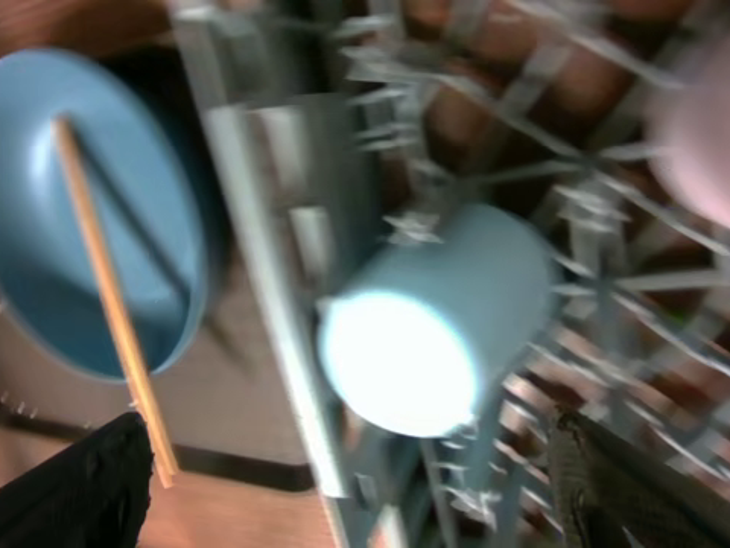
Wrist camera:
Depth to the point at <447, 405>, please.
Approximately 6.2 inches.
Give me the depth of the point at <29, 381>.
It's roughly 17.4 inches from the lens.
How much distance separates the camera from the point at <206, 390>?
I'd estimate 13.9 inches.
Tell me how far it is between the point at <76, 165> and the point at <447, 405>.
It's about 11.2 inches.
The point at <128, 28>: more than 30 inches from the lens or not? Return a boolean.
false
